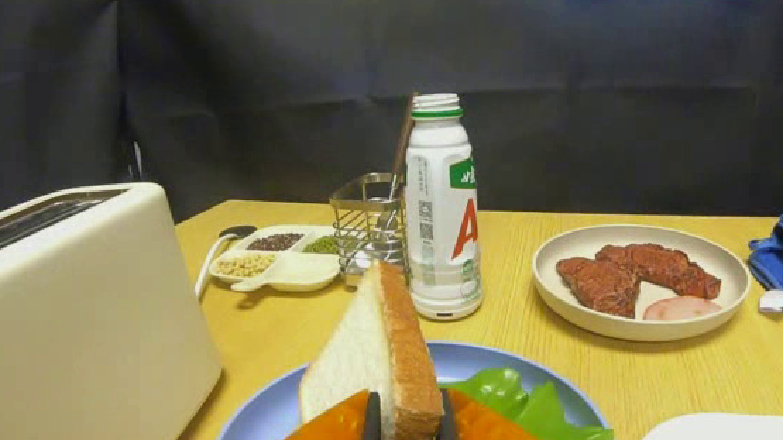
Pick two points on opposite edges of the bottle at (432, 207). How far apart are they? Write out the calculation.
Real size ≈ 5.7 cm
Edges: (404, 210), (476, 205)
Size in pixels = √((476 − 404)² + (210 − 205)²) = 72 px
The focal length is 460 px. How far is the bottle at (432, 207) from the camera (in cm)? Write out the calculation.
Depth = focal length × real size / size in pixels = 460 × 5.7 / 72 = 36.4 cm
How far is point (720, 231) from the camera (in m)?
0.510
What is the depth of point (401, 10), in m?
0.670
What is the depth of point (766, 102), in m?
0.549
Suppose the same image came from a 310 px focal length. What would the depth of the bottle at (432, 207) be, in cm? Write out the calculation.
Depth = focal length × real size / size in pixels = 310 × 5.7 / 72 = 24.5 cm
